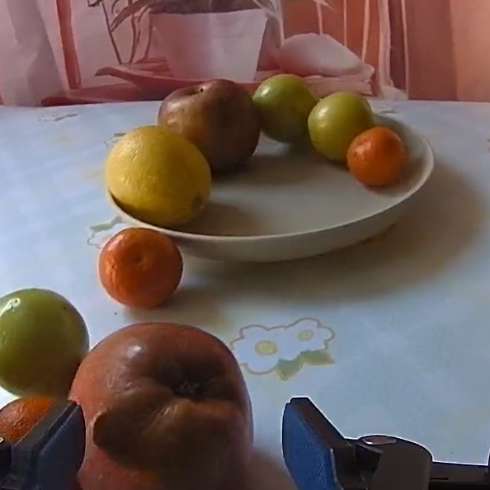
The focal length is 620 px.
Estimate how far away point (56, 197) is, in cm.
42.9
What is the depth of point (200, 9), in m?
0.643
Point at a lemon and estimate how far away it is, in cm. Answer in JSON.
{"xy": [159, 176], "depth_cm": 32.5}
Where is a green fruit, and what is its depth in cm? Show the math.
Pixel: (30, 336)
Edge pixels: (9, 392), (54, 292)
Span in the image = √((54 - 9)² + (392 - 292)²) = 110 px
True span ≈ 4.5 cm
Distance from the camera = focal length · true span / span in the image = 620 · 4.5 / 110 = 25.4 cm
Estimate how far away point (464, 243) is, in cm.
29.7
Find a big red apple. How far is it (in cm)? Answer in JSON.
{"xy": [159, 392], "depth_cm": 15.0}
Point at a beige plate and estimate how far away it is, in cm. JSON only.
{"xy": [292, 206], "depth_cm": 35.3}
